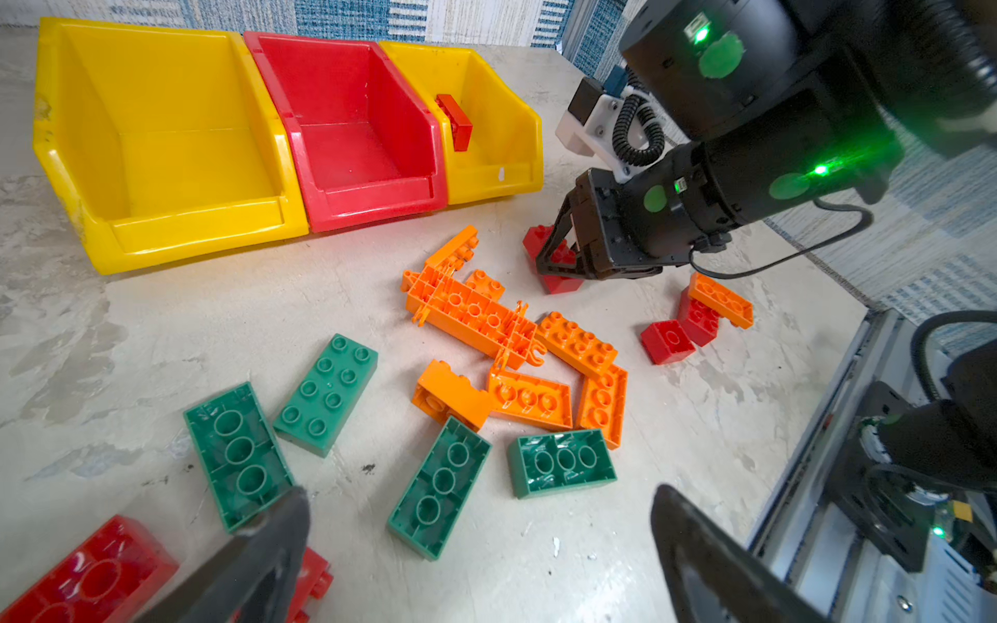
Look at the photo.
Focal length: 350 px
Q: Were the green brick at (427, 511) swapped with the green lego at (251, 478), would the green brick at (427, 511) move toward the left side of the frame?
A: Yes.
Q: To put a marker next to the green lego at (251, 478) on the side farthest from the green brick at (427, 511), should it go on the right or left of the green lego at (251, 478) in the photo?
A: Left.
